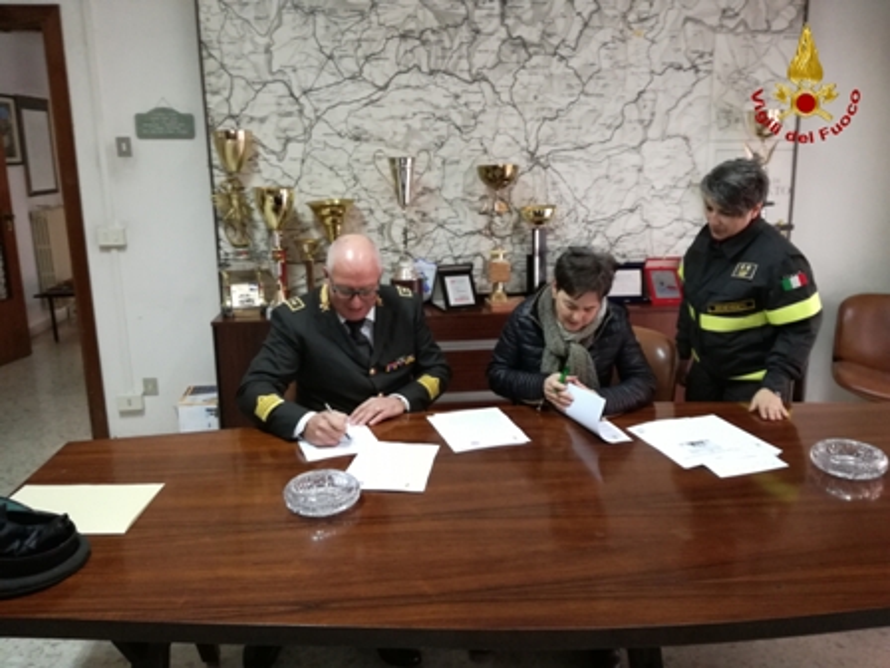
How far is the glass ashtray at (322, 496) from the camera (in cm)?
156.5
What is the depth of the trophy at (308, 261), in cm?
306.4
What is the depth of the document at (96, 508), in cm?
155.9
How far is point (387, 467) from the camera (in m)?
1.76
